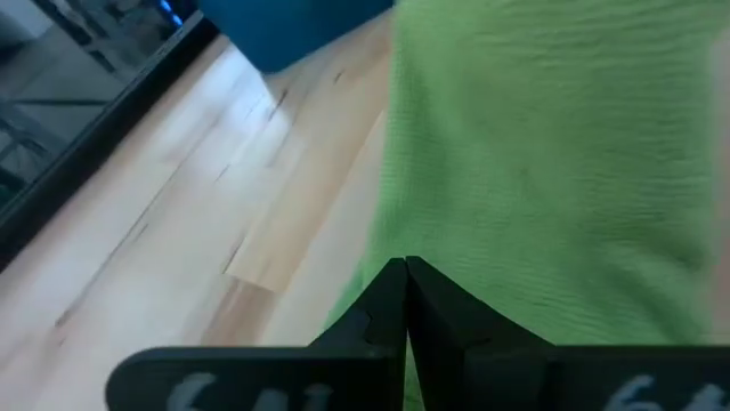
distant one of the spot at pixel column 441, row 135, the spot at pixel column 97, row 249: The spot at pixel column 97, row 249
camera-to-spot at pixel column 374, row 75 distance: 22.1 cm
measured depth of the spot at pixel column 94, row 266: 21.4 cm
distance between the spot at pixel column 197, row 199 and the spot at pixel column 97, row 249: 7.3 cm
the spot at pixel column 197, row 199 camera depth: 21.5 cm
direct distance the spot at pixel column 441, row 135–the spot at pixel column 374, row 75: 9.5 cm
